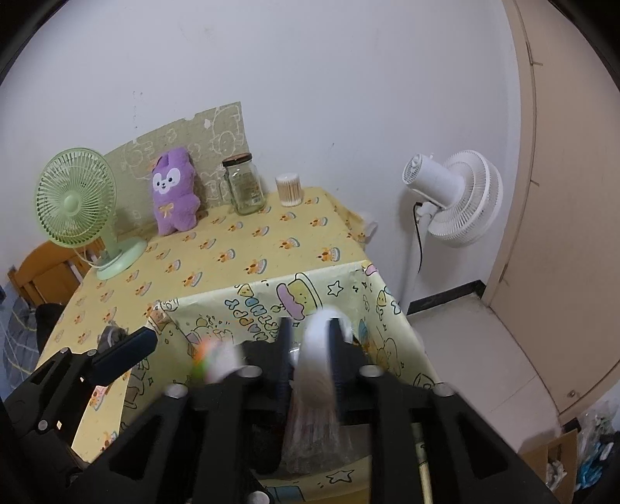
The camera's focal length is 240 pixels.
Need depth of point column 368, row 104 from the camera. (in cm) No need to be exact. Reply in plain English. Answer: Along the camera's viewing axis, point column 368, row 104 is 53cm out.
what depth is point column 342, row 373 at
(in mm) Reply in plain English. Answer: The distance between the lens and point column 342, row 373 is 79mm.
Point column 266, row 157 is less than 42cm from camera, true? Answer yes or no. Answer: no
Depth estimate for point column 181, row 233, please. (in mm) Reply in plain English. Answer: Point column 181, row 233 lies at roughly 528mm from the camera.
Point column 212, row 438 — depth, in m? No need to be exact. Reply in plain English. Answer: Looking through the camera, point column 212, row 438 is about 0.05m away.
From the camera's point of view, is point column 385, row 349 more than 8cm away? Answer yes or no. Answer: yes
